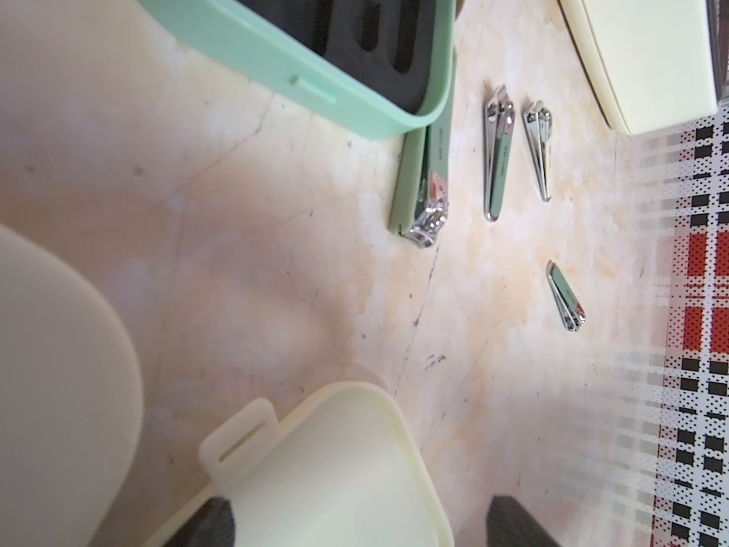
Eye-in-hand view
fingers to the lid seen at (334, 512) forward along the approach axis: 0.9 in
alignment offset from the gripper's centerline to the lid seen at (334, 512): left 0.3 in; down 1.1 in
